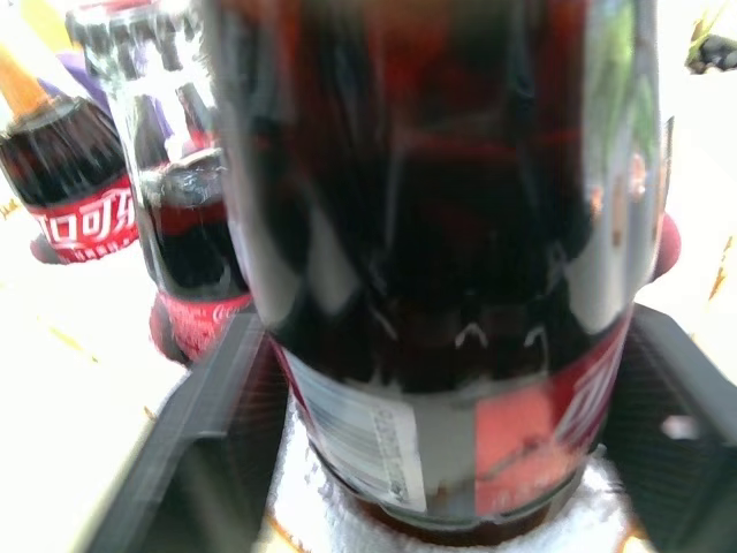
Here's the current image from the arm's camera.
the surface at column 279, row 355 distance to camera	66 mm
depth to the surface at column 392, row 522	80 mm
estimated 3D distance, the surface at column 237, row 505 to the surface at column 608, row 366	55 mm
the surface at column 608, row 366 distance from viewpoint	62 mm
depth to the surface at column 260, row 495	66 mm
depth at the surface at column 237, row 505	62 mm
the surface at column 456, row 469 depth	60 mm
